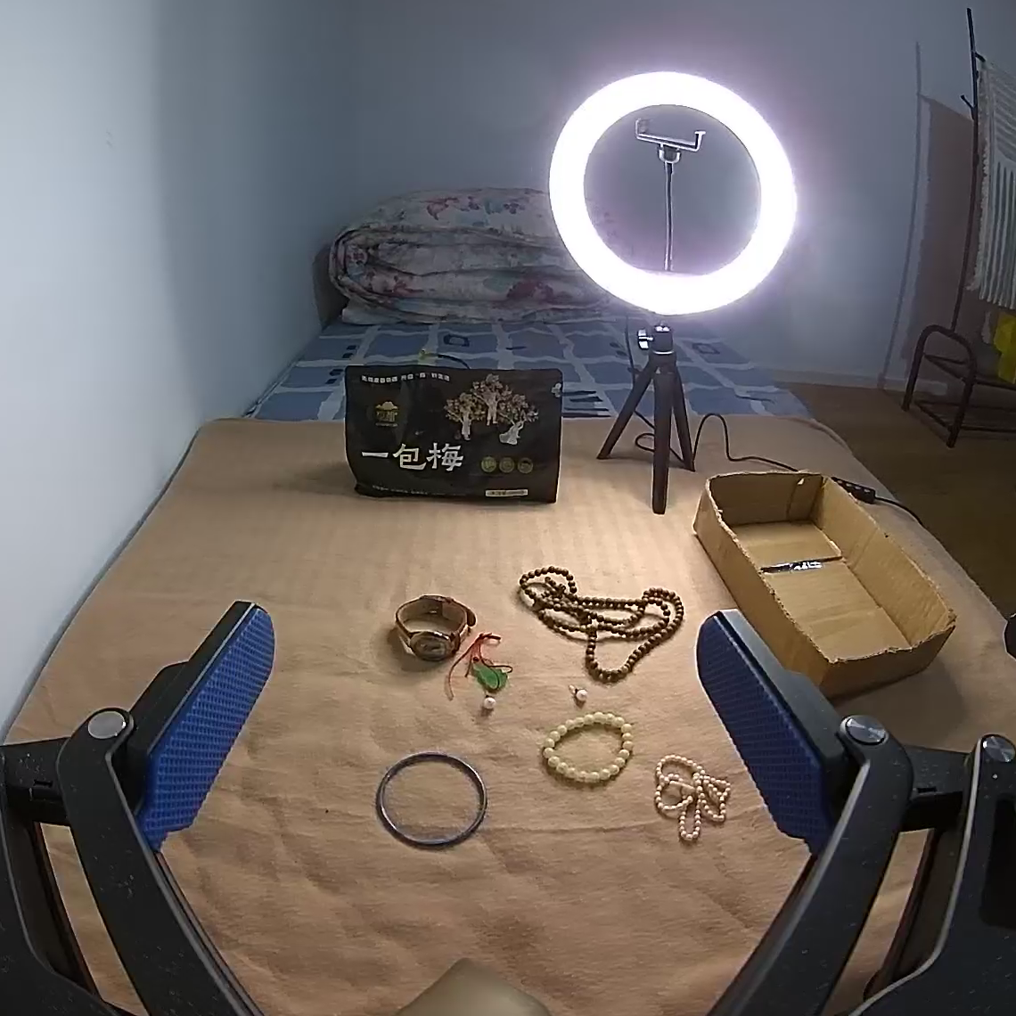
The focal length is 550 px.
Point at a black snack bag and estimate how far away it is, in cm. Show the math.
Pixel: (479, 433)
Edge pixels: (346, 428), (559, 436)
Apparent span = √((559 - 346)² + (436 - 428)²) = 213 px
Actual span ≈ 23.5 cm
Depth = focal length × actual span / apparent span = 550 × 23.5 / 213 = 60.7 cm
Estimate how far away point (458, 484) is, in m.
0.609
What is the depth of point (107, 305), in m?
0.485
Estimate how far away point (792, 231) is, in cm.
47.9
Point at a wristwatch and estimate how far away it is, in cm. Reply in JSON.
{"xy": [430, 622], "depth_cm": 44.7}
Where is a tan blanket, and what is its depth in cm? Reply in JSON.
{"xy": [578, 892], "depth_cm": 24.3}
